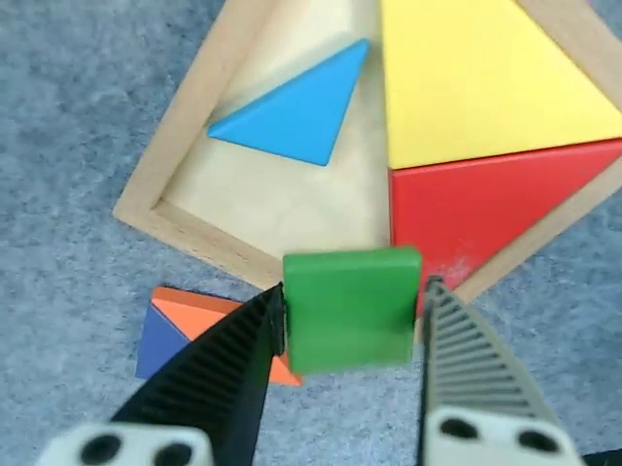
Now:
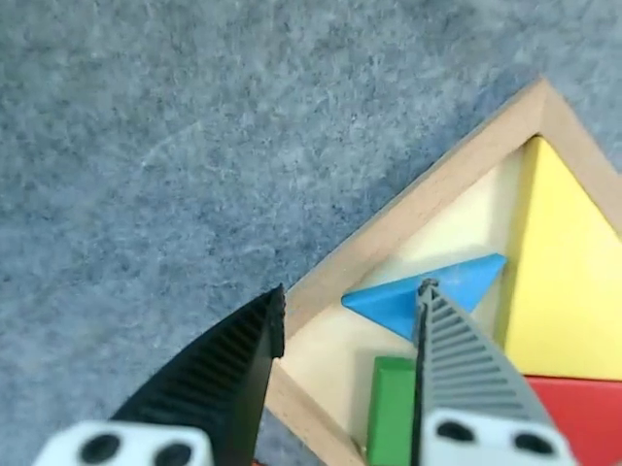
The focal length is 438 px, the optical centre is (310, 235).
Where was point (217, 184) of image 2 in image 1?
[31, 30]
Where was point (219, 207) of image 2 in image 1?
[46, 56]
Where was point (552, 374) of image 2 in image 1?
[441, 161]
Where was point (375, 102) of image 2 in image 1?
out of view
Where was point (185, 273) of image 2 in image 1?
[49, 137]
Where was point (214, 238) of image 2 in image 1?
[58, 92]
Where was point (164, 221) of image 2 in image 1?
[1, 87]
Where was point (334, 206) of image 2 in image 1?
[169, 24]
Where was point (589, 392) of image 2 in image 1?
[482, 171]
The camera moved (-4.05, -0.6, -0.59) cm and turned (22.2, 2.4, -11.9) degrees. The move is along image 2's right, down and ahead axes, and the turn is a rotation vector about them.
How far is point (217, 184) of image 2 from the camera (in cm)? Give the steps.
Same point in image 1: (31, 30)
Lens distortion: small
Without the rotation = (31, 30) rotated by (-22.2, -2.4, 11.9) degrees = (67, 161)
Shift in x = 67 - 217 = -150 px
Pixels from centre = 67 - 310 = -243 px
Depth = (focal length * move right - pixels from centre * move ahead) / shift = (438 * (-4.05) - (-243) * (-0.59)) / (-150) = (-1773.9 - 143.37) / (-150) = -1917.27 / (-150) = 12.8 cm
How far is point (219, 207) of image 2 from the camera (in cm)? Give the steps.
Same point in image 1: (46, 56)
Lens distortion: small
Without the rotation = (46, 56) rotated by (-22.2, -2.4, 11.9) degrees = (70, 184)
Shift in x = 70 - 219 = -149 px
Pixels from centre = 70 - 310 = -240 px
Depth = (focal length * move right - pixels from centre * move ahead) / shift = (438 * (-4.05) - (-240) * (-0.59)) / (-149) = (-1773.9 - 141.6) / (-149) = -1915.5 / (-149) = 12.9 cm
